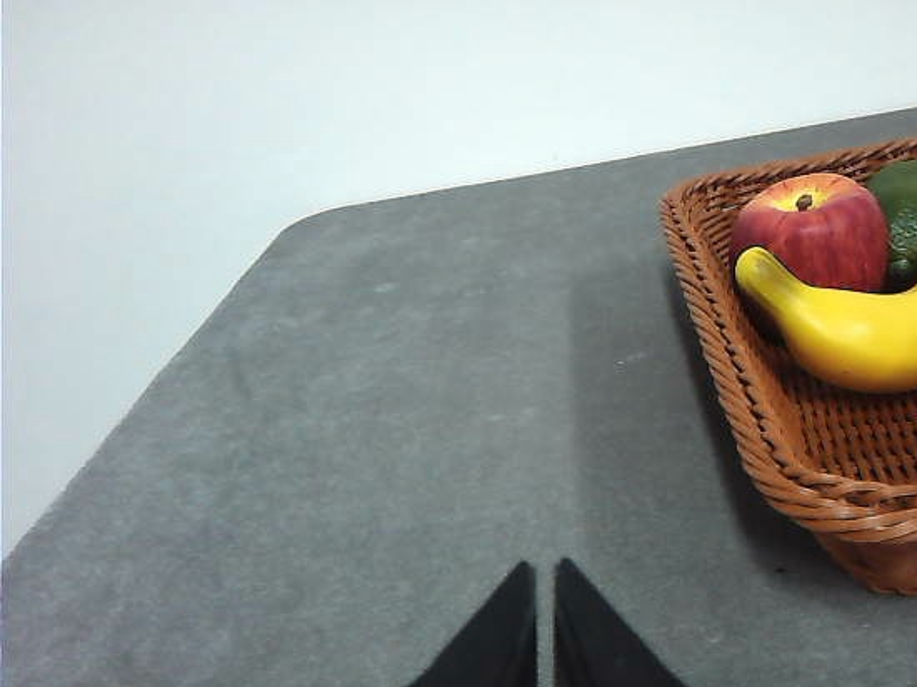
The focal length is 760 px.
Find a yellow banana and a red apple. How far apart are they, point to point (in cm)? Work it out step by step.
Yellow banana: pixel (861, 340), depth: about 28.8 cm
Red apple: pixel (821, 220), depth: about 32.4 cm
Offset across the image: about 5.4 cm
Depth offset = 32.4 - 28.8 = 3.6 cm
Straight-line distance = sqrt(offset across the image^2 + depth offset^2) = sqrt(5.4^2 + 3.6^2) = 6.5 cm
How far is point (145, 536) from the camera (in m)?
0.347
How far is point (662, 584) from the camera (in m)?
0.270
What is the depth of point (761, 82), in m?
0.669
